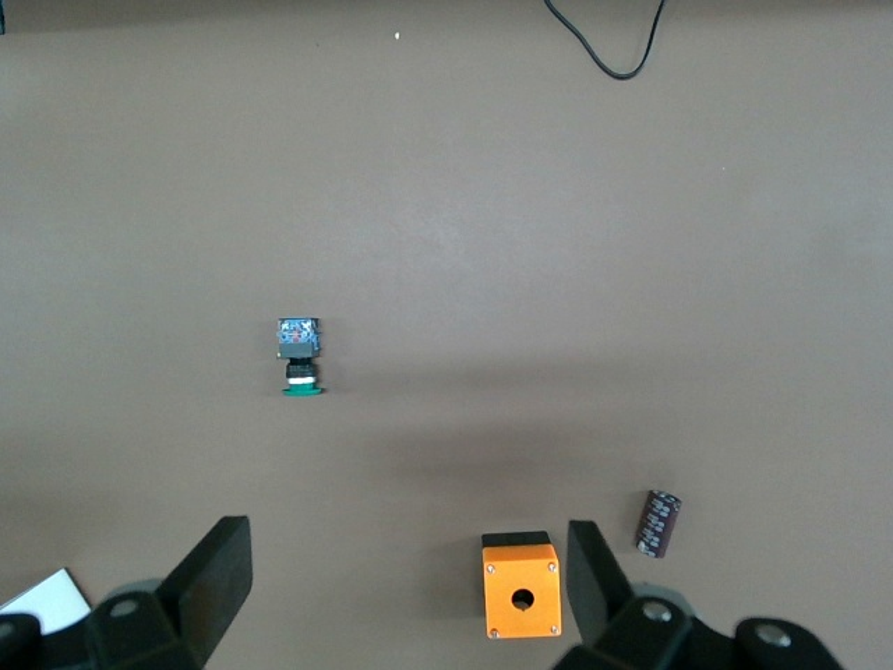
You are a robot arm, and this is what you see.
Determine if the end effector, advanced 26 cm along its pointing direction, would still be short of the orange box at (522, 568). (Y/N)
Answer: Y
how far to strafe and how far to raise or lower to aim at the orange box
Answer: right by 8.4 cm, down by 20.3 cm
